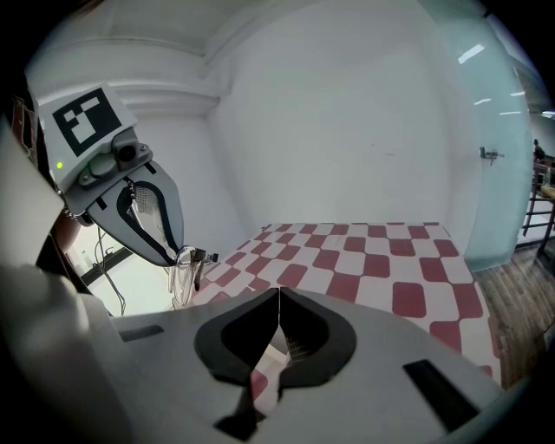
how far is the point at x=173, y=187 from the plain white wall at pixel x=330, y=131 in real life
Around 40.7 inches
Find the distance between the plain white wall at pixel x=330, y=131 and the camera.
Around 31.2 inches
How far from the camera would you say the point at x=192, y=118 is?
Around 43.1 inches
Please report the distance between the lens and the point at x=173, y=133.
Around 37.5 inches
I'm trying to figure out if the point at x=272, y=220 or the point at x=337, y=129 is closer to the camera. Which?
The point at x=337, y=129
What depth does the camera see the point at x=207, y=202 at?
Around 52.3 inches
Find the depth of the point at x=289, y=211.
Around 50.5 inches
